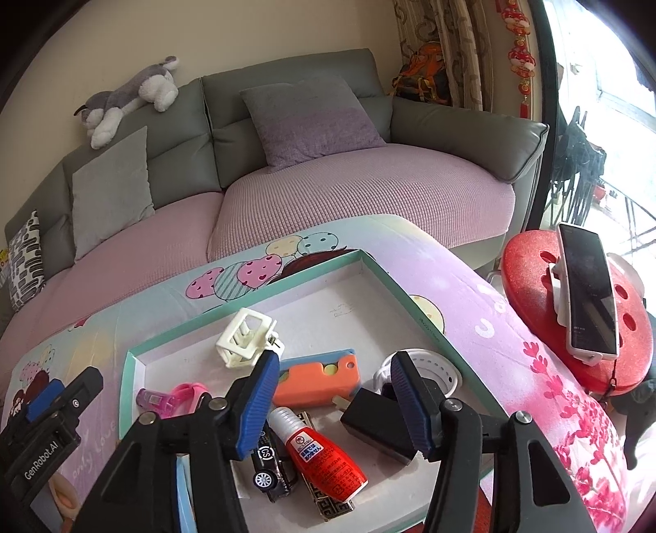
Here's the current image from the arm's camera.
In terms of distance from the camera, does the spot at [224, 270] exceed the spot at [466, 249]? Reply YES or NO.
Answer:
NO.
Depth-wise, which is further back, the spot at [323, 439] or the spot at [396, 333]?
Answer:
spot at [396, 333]
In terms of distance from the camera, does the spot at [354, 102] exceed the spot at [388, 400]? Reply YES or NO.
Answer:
YES.
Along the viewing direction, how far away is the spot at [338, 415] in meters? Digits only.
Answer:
0.171
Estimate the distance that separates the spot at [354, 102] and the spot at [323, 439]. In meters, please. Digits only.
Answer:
0.975
